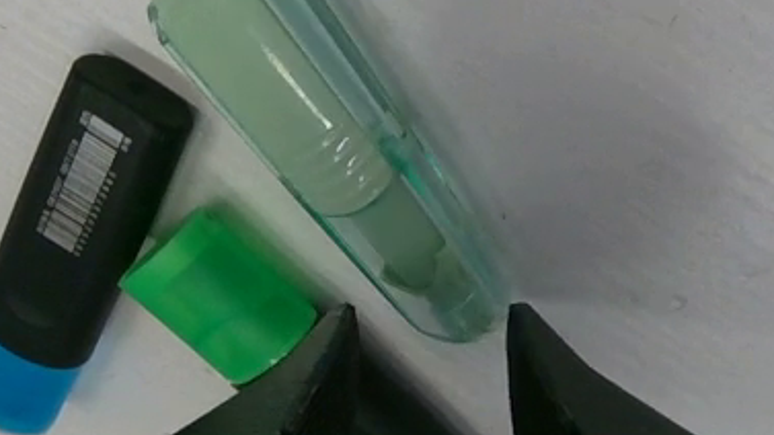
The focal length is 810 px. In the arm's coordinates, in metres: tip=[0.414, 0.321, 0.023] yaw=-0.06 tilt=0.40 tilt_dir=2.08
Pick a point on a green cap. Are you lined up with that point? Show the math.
Green cap: at (204, 284)
Spot straight below the gripper: (433, 296)
Offset right in the picture ≈ -0.046 m
Offset up in the picture ≈ -0.004 m
Picture right, in the arm's axes = (cos(yaw), sin(yaw)) = (cos(-0.06), sin(-0.06)) = (0.998, -0.060)
Picture up, in the arm's axes = (-sin(yaw), cos(yaw)) = (0.060, 0.998)
Move = offset right * picture right + offset up * picture up = -0.046 * (0.998, -0.060) + (-0.004) * (0.060, 0.998) = (-0.046, -0.001) m
New position = tip + move = (0.414, 0.321) + (-0.046, -0.001) = (0.368, 0.320) m
Distance to move = sqrt((-0.046)^2 + (-0.001)^2) = 0.046 m
Lined up (within 0.02 m)? 0.046 >= 0.02, so no
